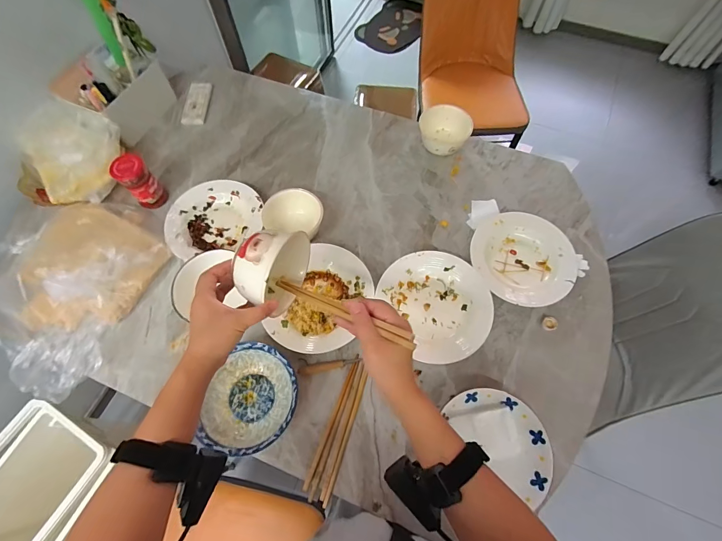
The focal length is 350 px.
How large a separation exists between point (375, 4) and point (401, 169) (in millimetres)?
2016

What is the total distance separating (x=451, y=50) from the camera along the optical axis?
1.436 m

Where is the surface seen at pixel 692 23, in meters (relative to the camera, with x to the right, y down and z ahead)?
(1.627, -1.212, 1.716)

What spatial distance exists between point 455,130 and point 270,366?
2.266 feet

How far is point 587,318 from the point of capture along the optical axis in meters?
0.692

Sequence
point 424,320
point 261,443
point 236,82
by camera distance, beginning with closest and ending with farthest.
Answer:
1. point 261,443
2. point 424,320
3. point 236,82

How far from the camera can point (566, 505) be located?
1.704m

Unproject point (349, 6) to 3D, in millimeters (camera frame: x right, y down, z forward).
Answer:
(-80, -1790, 2370)

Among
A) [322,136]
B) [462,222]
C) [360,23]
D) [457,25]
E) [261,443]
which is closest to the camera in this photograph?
[261,443]

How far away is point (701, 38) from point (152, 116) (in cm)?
248.7

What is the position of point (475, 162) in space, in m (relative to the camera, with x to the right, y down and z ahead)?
(0.279, -0.264, 0.854)

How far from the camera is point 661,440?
142.9 cm

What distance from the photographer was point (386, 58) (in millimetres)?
2097

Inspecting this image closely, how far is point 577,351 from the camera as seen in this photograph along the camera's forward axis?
2.209 ft

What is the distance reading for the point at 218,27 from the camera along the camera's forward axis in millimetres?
1166

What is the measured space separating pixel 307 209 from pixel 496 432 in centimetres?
54.8

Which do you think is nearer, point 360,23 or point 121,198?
point 121,198

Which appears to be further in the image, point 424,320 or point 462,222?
point 462,222

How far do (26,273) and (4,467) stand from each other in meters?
0.568

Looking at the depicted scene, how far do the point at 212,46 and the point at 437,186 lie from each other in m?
0.945

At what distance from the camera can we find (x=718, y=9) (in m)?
1.632

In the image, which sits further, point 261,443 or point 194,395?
point 261,443

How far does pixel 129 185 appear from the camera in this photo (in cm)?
74.0
